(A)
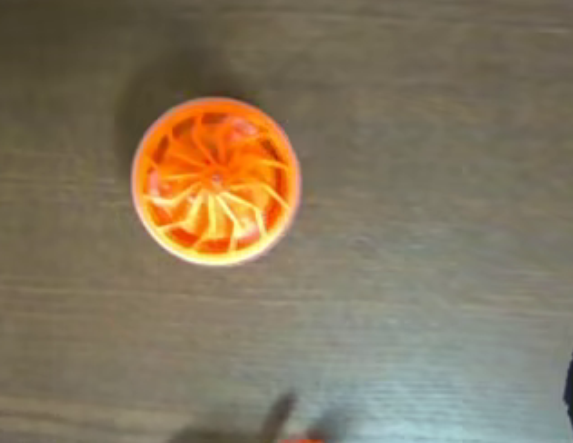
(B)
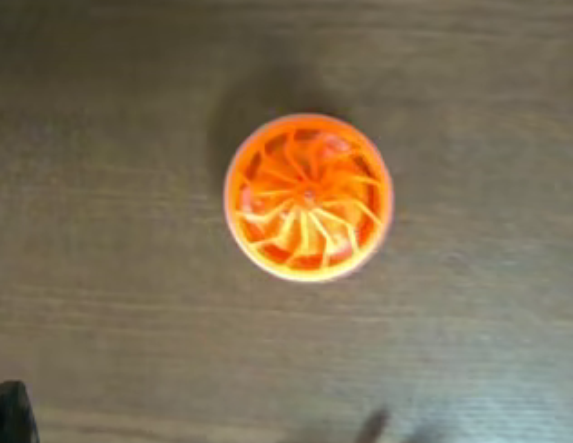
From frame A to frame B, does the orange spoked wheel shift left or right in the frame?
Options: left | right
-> right
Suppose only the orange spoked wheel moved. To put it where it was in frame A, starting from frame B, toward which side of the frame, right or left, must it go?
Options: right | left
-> left
